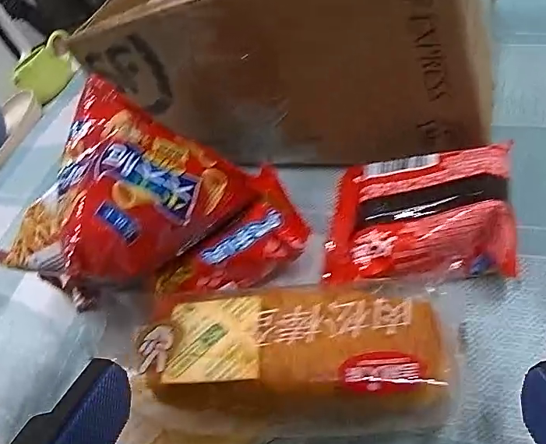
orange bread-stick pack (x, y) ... (304, 348)
